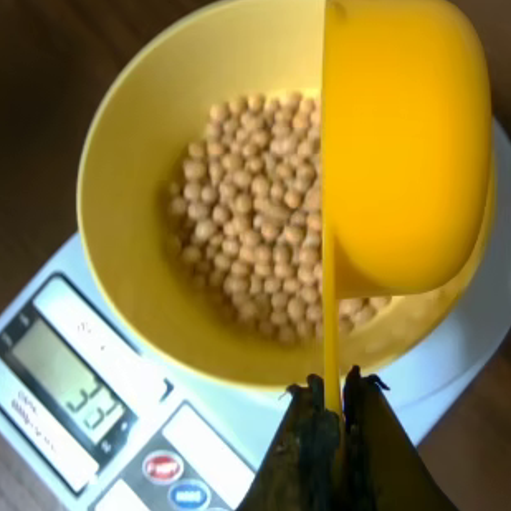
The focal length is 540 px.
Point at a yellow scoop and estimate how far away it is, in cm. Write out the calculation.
Position in the image: (404, 68)
Edges: (323, 200), (485, 200)
Size in pixels = 485 - 323 = 162 px
Actual size ≈ 3.1 cm
Distance = focal length · actual size / size in pixels = 540 · 3.1 / 162 = 10.3 cm
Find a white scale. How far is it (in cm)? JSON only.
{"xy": [144, 439], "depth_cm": 20.0}
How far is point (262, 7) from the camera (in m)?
0.168
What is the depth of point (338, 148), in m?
0.094
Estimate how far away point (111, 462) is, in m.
0.200
